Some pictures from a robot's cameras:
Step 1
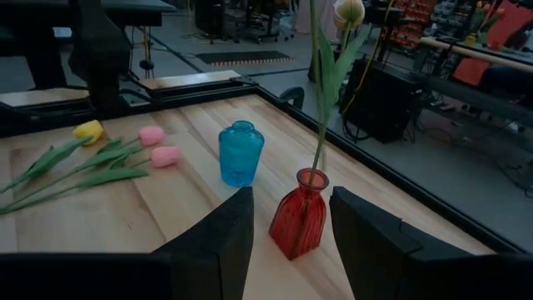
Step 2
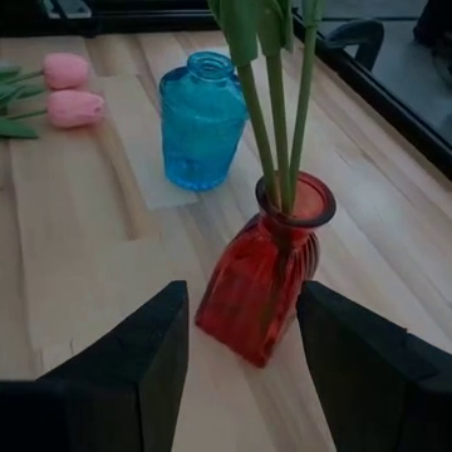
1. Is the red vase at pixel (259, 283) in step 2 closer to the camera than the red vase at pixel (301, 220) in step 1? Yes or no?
Yes.
